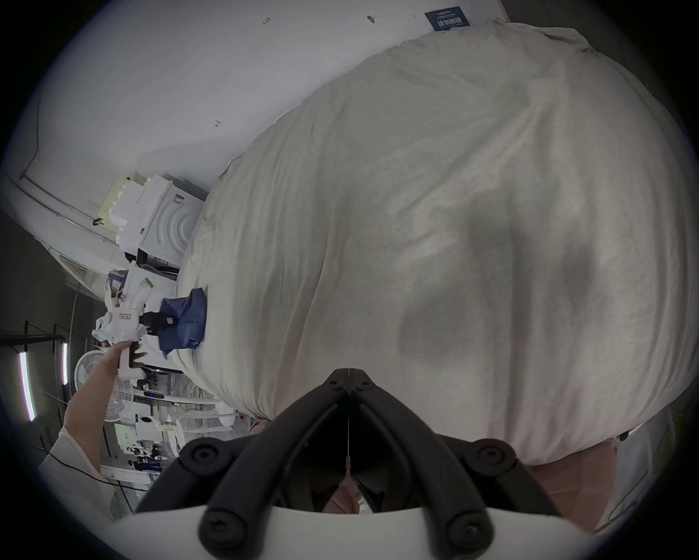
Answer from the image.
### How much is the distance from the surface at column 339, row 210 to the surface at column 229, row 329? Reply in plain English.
Roughly 11.9 inches.

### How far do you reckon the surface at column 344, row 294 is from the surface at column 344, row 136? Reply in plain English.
11.8 inches or so.

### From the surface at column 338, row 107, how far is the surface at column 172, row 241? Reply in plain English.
It comes to 52.0 inches.

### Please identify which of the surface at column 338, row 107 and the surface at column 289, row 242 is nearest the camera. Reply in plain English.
It's the surface at column 289, row 242.

